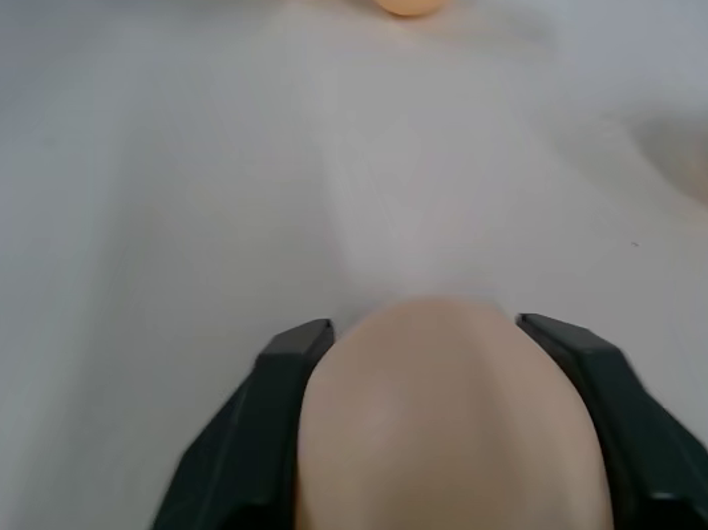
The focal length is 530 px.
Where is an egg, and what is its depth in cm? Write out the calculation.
Position in the image: (453, 500)
Edge pixels: (298, 459), (602, 459)
Size in pixels = 602 − 298 = 304 px
Actual size ≈ 3.6 cm
Distance from the camera = focal length × actual size / size in pixels = 530 × 3.6 / 304 = 6.3 cm
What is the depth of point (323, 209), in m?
0.144
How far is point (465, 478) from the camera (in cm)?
6.0
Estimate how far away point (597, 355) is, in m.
0.075
